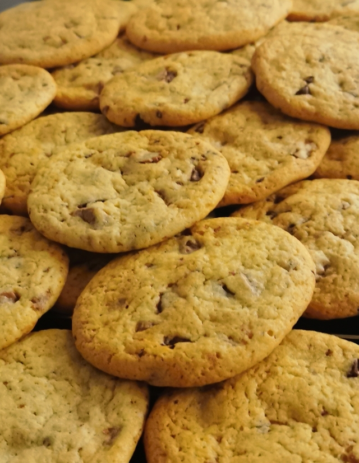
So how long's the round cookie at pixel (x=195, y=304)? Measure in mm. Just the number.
75

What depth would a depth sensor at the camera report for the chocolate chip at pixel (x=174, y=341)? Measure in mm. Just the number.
211

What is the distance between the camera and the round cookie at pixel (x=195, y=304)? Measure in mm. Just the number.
217

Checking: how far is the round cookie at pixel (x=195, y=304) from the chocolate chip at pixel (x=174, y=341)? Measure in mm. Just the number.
13

